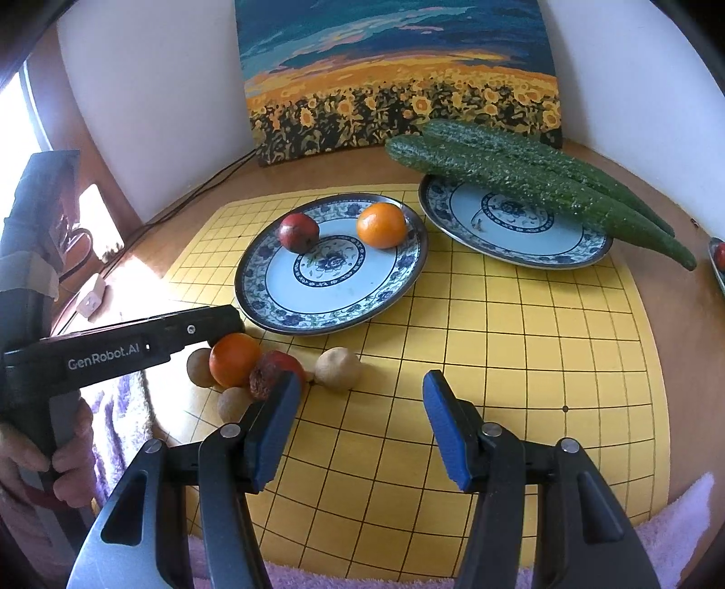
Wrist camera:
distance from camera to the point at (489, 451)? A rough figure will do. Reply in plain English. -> The estimated depth of the point at (489, 451) from the camera is 3in.
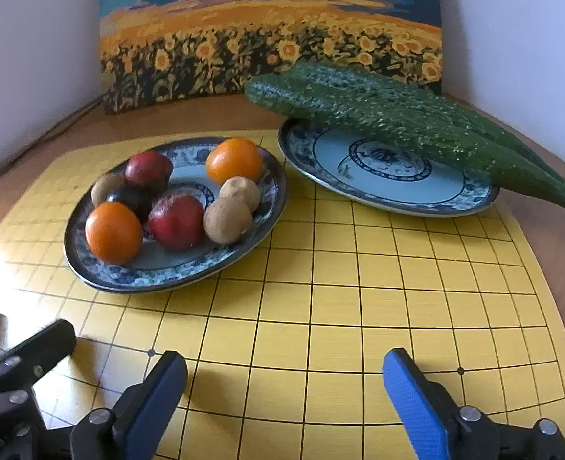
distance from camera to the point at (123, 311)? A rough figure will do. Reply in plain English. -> The estimated depth of the point at (123, 311) from the camera is 5in.
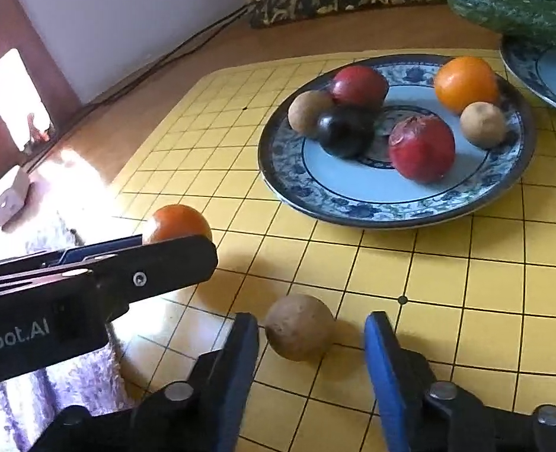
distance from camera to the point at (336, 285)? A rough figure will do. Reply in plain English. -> The estimated depth of the point at (336, 285) from the camera is 6in.
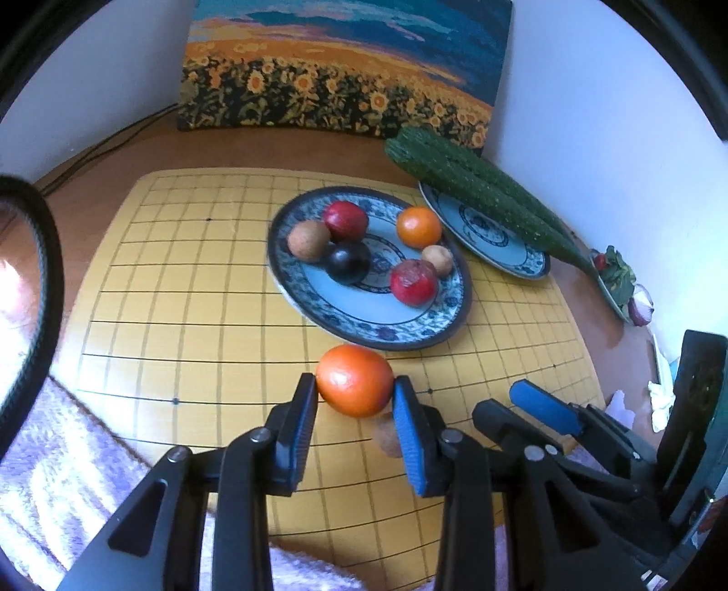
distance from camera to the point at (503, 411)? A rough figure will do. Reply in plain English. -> The estimated depth of the point at (503, 411) from the camera is 5in.
